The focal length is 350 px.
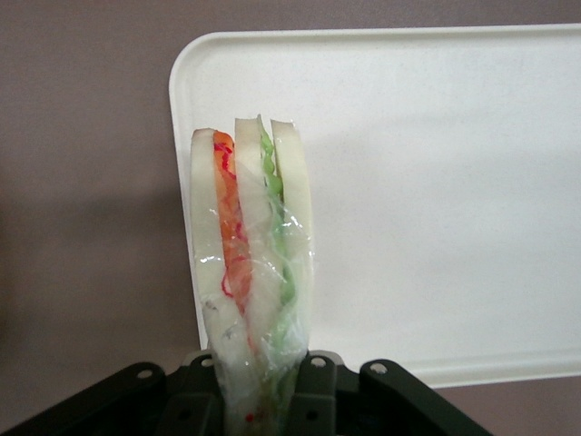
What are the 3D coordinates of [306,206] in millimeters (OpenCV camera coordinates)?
(5, -6, 124)

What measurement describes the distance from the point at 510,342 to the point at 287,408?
267mm

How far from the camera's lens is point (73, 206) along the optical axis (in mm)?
241

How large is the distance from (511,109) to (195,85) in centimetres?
21.5

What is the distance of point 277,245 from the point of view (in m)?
0.12

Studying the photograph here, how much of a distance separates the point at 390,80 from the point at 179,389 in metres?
0.22

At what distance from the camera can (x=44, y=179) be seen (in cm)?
23.5

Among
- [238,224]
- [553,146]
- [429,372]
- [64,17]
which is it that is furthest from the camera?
[429,372]

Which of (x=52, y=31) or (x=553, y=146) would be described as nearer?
(x=52, y=31)

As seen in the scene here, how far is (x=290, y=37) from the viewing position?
0.724ft

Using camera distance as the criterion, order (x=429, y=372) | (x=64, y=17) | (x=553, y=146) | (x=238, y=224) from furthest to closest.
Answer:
1. (x=429, y=372)
2. (x=553, y=146)
3. (x=64, y=17)
4. (x=238, y=224)

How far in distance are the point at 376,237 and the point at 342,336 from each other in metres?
0.09

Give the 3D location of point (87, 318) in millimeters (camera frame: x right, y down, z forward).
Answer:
(-154, 72, 263)

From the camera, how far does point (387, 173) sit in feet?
0.81

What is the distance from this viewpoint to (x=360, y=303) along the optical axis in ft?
0.90

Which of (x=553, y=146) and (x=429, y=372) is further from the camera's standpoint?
(x=429, y=372)

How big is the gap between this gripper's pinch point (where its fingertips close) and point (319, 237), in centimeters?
10.6

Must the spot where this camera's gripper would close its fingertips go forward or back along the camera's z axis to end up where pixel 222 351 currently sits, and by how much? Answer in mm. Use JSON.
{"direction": "back", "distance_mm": 53}

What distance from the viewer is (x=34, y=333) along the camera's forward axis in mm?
263

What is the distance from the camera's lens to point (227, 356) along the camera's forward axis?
0.358ft

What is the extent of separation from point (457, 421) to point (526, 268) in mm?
234

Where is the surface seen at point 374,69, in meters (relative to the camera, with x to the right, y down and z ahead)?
(0.053, -0.100, 0.229)

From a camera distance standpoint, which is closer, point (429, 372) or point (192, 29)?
point (192, 29)

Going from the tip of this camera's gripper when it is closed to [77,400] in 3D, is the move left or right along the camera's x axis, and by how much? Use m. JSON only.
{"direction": "left", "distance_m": 0.049}

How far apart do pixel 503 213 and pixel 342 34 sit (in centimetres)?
17.4

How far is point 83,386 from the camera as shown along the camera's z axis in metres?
0.28

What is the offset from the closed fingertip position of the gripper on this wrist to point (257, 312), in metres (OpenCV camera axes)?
(0.001, -0.023, -0.049)
